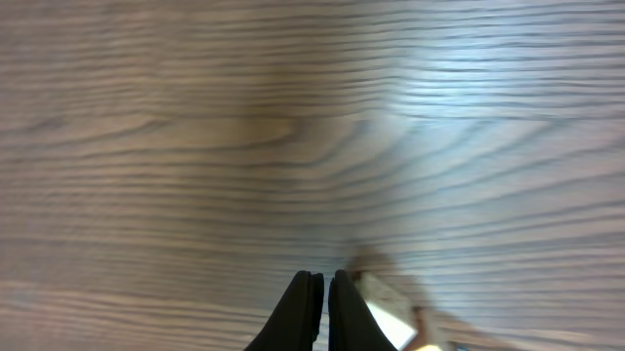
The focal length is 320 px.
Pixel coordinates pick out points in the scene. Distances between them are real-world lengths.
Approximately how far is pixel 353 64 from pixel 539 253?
14.3 cm

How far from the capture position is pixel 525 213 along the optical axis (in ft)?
0.547

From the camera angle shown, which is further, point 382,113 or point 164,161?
point 164,161

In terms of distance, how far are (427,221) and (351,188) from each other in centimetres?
4.6

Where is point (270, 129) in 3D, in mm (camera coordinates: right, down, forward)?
(-24, -26, 177)

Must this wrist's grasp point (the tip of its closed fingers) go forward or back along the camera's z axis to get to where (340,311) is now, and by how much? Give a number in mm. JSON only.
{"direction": "back", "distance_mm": 25}

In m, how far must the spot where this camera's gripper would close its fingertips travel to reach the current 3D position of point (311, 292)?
0.011

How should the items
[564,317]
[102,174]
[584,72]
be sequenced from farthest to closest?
[102,174], [564,317], [584,72]

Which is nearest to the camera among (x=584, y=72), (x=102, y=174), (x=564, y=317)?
(x=584, y=72)

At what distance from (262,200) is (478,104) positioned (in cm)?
12.7

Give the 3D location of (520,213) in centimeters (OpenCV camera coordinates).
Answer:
(11.0, 2.0, 16.7)

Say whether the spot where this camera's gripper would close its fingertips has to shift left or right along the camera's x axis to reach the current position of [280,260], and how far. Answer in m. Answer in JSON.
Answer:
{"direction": "left", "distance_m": 0.019}

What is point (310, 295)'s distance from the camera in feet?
0.270

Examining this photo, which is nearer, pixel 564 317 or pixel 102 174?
pixel 564 317

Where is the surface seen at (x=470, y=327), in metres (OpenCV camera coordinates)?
(0.093, 0.090, 0.187)

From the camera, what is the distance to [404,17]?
15.4 centimetres

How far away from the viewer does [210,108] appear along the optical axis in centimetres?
18.0

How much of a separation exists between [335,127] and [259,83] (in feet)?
0.157

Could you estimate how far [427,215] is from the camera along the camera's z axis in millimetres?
175

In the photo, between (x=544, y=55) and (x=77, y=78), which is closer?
(x=544, y=55)

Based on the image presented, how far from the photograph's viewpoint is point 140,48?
17.8 centimetres

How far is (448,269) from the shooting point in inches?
7.10

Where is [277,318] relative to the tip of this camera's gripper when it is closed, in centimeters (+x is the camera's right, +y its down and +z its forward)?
(-0.7, -0.3, -2.8)

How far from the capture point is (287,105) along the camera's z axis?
0.173 meters

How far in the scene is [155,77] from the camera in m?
0.181

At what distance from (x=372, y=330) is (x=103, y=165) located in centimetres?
20.2

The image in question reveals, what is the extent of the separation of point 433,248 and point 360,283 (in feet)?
0.152
